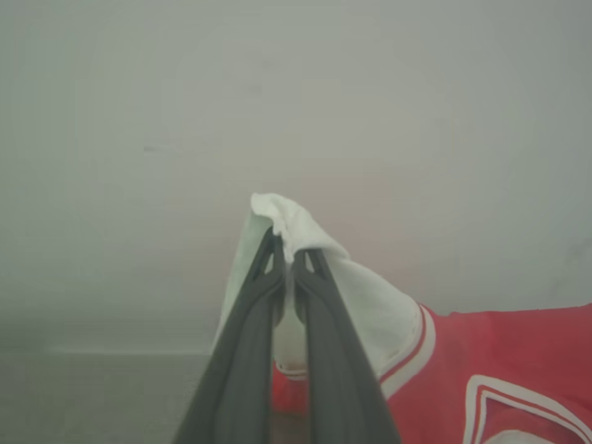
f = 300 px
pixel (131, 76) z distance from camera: 31.5 centimetres
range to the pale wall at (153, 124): 34.0 centimetres
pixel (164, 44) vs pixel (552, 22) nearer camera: pixel (164, 44)
